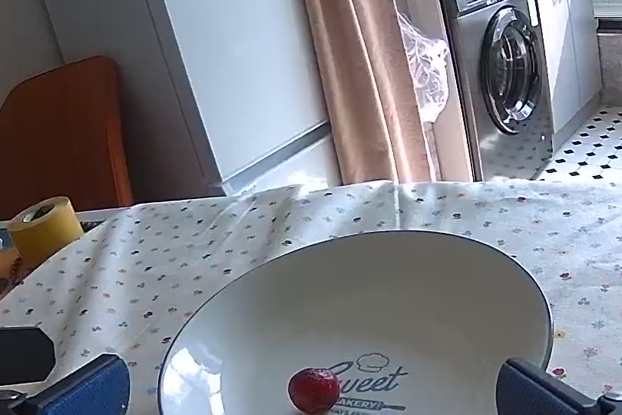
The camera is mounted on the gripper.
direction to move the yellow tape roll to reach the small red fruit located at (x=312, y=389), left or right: right
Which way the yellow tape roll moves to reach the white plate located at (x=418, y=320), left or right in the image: right.
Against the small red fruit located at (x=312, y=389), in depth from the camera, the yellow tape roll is farther.
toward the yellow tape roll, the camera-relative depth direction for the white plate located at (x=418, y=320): farther
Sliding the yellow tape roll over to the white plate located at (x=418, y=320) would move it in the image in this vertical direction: down.
